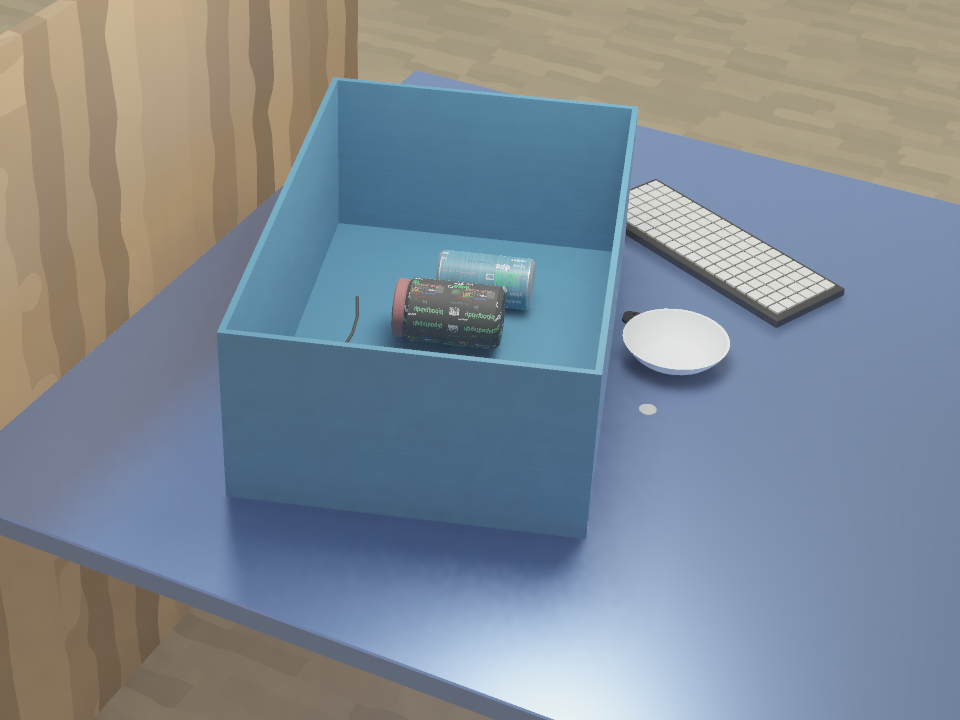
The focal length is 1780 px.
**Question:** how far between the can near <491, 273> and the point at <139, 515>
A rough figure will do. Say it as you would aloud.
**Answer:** Fifty-seven centimetres

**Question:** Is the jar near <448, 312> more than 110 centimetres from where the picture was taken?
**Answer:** Yep

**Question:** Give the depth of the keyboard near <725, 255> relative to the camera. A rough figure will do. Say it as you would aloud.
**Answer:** Two hundred thirty-nine centimetres

